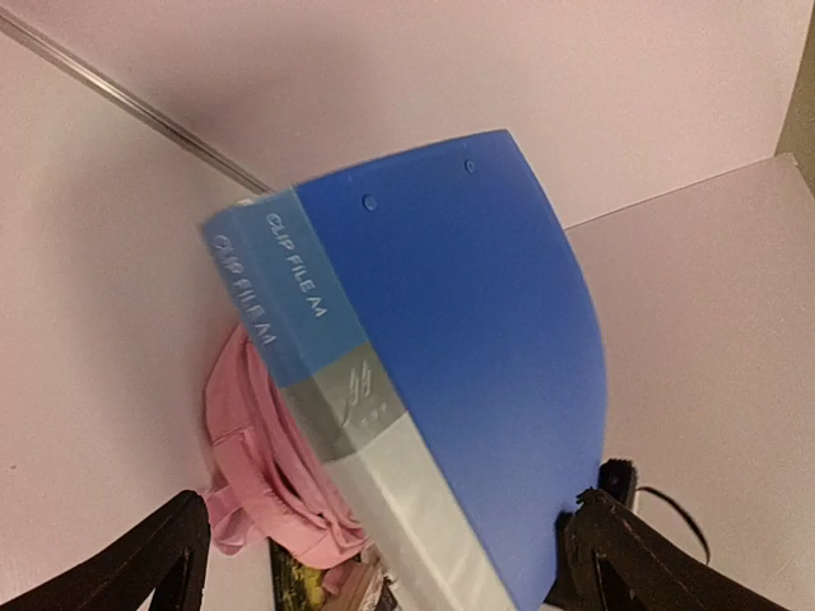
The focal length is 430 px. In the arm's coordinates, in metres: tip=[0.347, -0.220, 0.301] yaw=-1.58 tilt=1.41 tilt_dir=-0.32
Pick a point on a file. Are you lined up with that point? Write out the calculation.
File: pixel (459, 344)
Going straight down, the gripper lands at: (18, 514)
Error right in the picture ≈ 0.088 m
Error up in the picture ≈ 0.119 m
Picture right, in the arm's axes = (cos(yaw), sin(yaw)) = (cos(-1.58), sin(-1.58)) = (-0.009, -1.000)
Picture up, in the arm's axes = (-sin(yaw), cos(yaw)) = (1.000, -0.009)
Move = error right × picture right + error up × picture up = 0.088 × (-0.009, -1.000) + 0.119 × (1.000, -0.009) = (0.118, -0.089) m
Goal = tip + move = (0.347, -0.220) + (0.118, -0.089) = (0.465, -0.309) m
Distance to move = √(0.118² + (-0.089)²) = 0.148 m
Lined up (within 0.02 m)? 0.148 ≥ 0.02, so no
